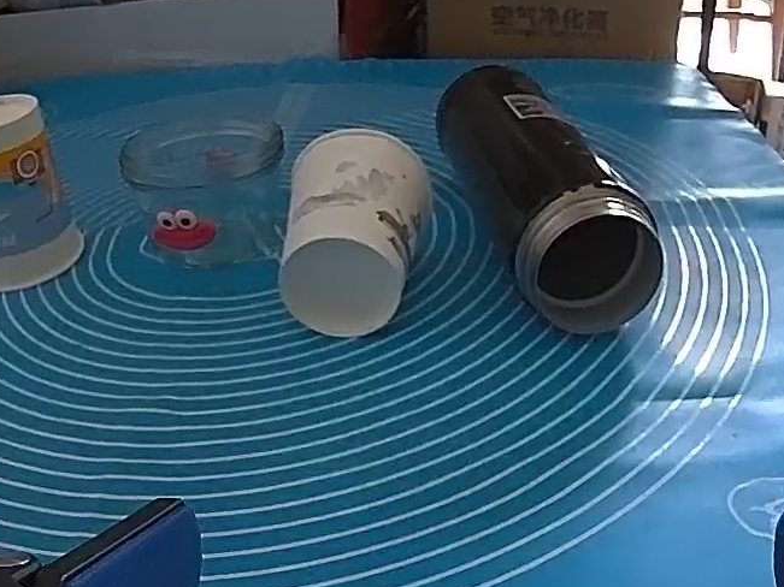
The true width of the white paper cup @ x=348, y=233 is 5.7 cm.
